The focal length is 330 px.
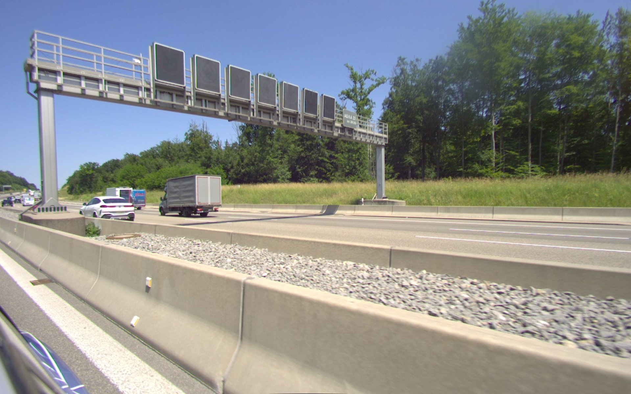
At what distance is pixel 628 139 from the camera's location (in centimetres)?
5058

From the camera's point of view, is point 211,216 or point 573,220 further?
point 211,216

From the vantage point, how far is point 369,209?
26795 millimetres

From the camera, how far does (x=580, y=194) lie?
22069 mm

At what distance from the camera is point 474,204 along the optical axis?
25613mm

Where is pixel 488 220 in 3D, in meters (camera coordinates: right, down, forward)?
(10.98, 1.49, 20.21)

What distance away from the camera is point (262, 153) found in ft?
209

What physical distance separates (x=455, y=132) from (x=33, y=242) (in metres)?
55.6

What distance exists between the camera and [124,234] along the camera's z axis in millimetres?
9407

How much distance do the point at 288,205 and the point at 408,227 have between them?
23.1 metres

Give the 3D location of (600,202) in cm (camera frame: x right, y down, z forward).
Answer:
(1841, 43, 2082)

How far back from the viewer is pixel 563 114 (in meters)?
54.2

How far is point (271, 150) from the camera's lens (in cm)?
6288

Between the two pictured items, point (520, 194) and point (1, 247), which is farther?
point (520, 194)

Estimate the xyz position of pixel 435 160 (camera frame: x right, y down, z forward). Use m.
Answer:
(22.17, -6.18, 58.15)

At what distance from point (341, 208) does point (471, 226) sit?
44.0ft

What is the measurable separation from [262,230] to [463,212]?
1416 cm

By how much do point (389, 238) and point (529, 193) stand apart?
60.5 feet

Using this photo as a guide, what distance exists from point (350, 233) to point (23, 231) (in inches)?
422

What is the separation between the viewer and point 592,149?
48609 mm

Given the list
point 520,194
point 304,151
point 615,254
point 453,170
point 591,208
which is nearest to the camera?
point 615,254

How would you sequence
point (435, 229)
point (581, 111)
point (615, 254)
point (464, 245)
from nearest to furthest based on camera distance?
1. point (615, 254)
2. point (464, 245)
3. point (435, 229)
4. point (581, 111)

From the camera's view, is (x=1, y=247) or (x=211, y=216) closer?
(x=1, y=247)
